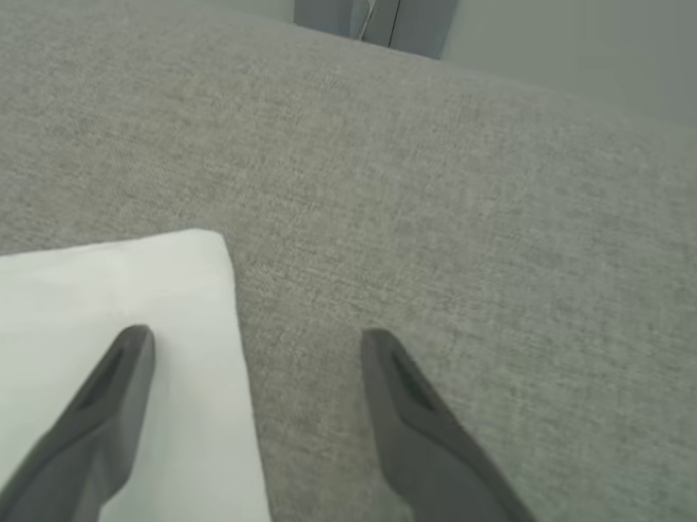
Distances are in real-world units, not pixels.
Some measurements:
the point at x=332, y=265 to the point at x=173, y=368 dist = 1.9 inches
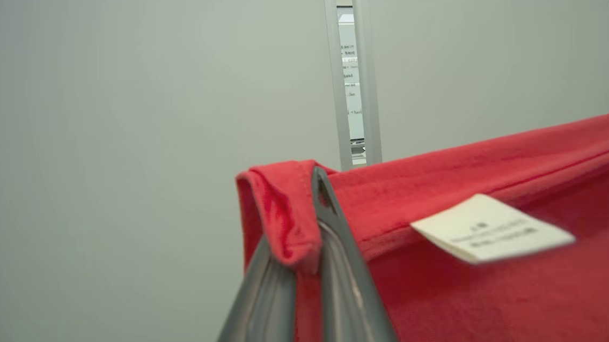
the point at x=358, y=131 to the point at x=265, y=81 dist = 9.6 inches
